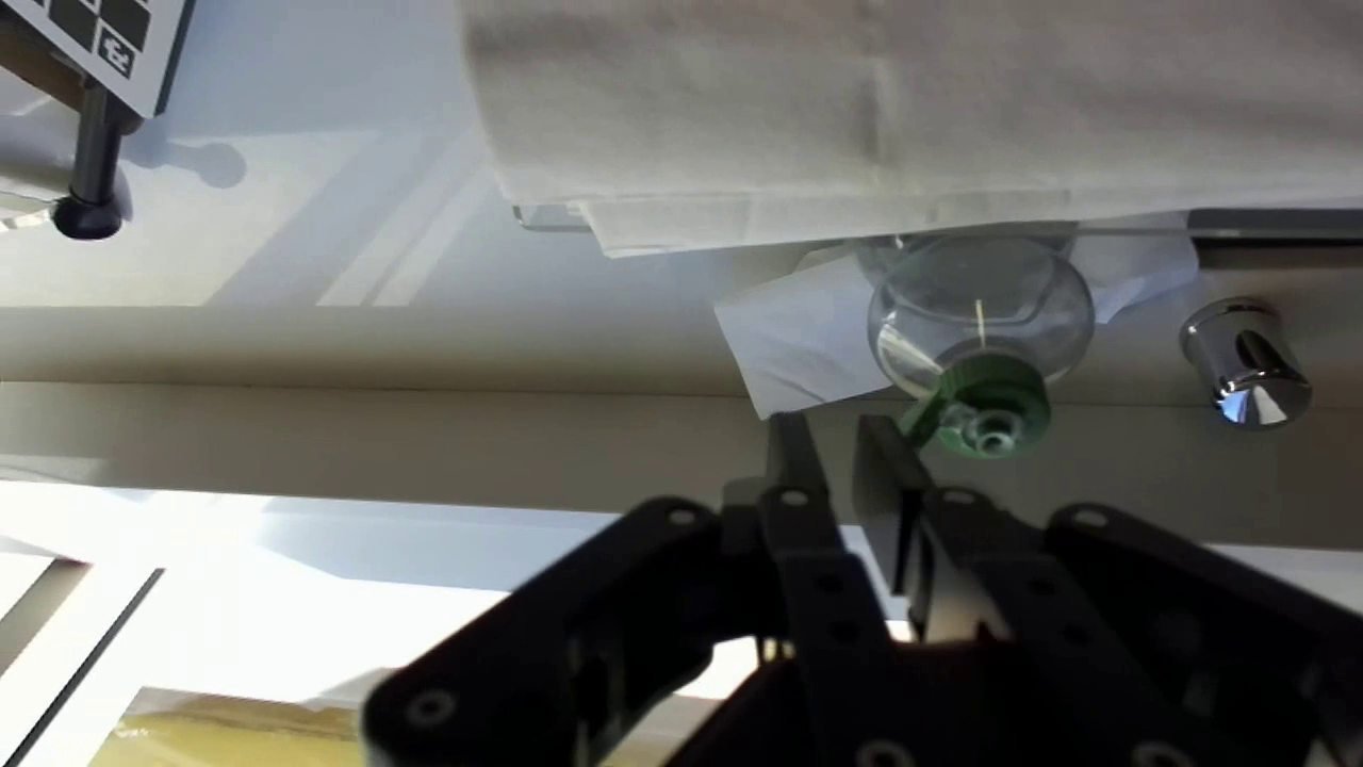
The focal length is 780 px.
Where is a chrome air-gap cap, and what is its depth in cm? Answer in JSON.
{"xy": [1247, 362], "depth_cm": 39.2}
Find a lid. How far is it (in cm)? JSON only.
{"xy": [923, 420], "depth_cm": 21.8}
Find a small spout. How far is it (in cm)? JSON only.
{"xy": [996, 437], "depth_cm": 20.6}
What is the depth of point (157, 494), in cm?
54.6
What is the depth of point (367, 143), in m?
0.430
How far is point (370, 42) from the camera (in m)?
0.388
